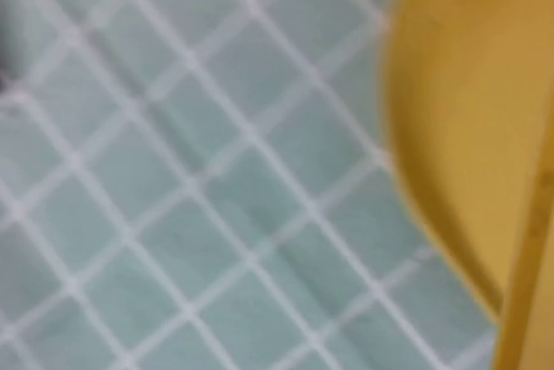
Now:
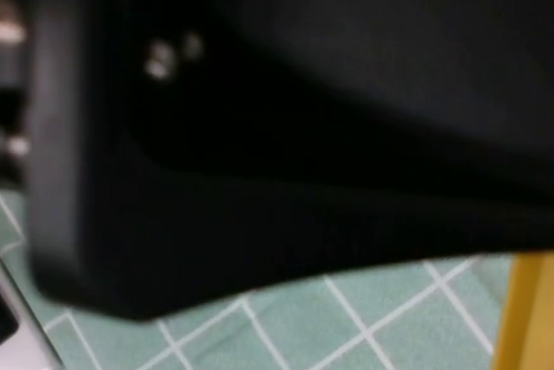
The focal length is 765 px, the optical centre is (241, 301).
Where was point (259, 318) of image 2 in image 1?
[92, 299]
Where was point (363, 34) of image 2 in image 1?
out of view
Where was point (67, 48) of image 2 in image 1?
out of view
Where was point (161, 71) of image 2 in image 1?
out of view
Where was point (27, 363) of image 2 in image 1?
out of view
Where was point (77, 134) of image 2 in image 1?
out of view
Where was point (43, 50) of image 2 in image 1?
out of view
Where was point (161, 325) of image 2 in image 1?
out of view
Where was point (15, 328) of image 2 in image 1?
out of view
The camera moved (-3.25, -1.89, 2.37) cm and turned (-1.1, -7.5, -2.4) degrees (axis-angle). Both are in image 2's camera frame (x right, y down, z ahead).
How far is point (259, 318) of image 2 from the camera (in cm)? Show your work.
Match in image 1: (92, 299)
Lens distortion: small
With the camera's turn undone = (92, 299) rotated by (1.1, 7.5, 2.4) degrees = (194, 280)
Parallax in x = 194 − 259 = -65 px
Pixels from centre = 194 − 241 = -47 px
Depth = (focal length × move right − pixels from centre × move ahead) / parallax = (765 × (-3.25) − (-47) × 2.37) / (-65) = (-2486.25 − (-111.39)) / (-65) = -2374.86 / (-65) = 36.5 cm
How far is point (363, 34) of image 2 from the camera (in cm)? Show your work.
Match in image 1: out of view, so can't triangulate
Depth by eye ≈ 5.0 cm
